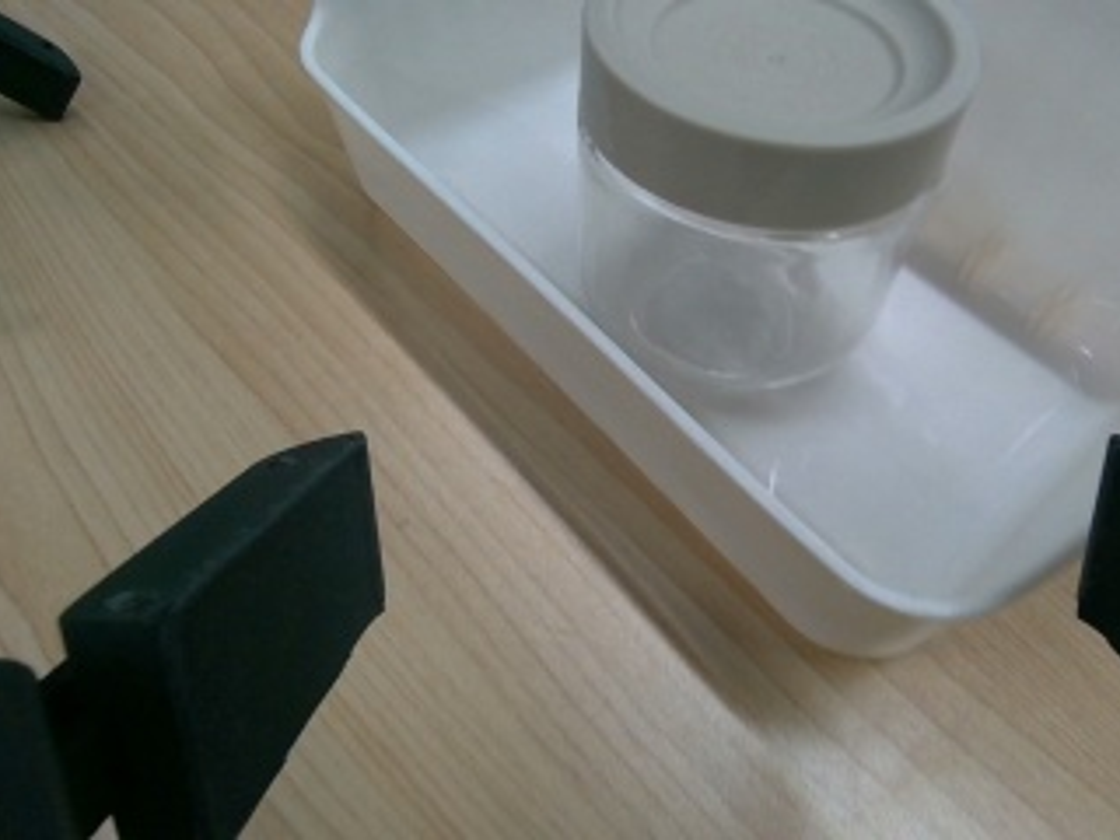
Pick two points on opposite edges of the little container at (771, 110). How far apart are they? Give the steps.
Real size ≈ 6.9 cm
Edges: (586, 196), (922, 196)
Size in pixels = 922 - 586 = 336 px
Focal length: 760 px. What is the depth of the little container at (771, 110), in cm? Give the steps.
Distance = focal length × real size / size in pixels = 760 × 6.9 / 336 = 15.6 cm
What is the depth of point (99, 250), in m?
0.225
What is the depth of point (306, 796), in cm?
14.9
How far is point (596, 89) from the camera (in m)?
0.143
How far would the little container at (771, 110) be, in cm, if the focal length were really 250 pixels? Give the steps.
Distance = focal length × real size / size in pixels = 250 × 6.9 / 336 = 5.1 cm
